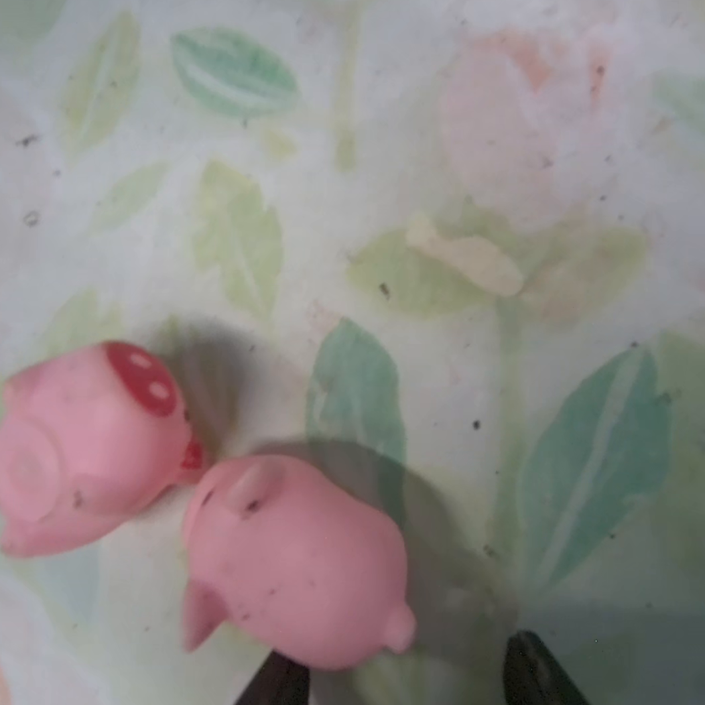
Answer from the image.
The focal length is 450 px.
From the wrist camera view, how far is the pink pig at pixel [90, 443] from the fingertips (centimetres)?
7.0
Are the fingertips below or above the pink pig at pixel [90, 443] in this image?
below
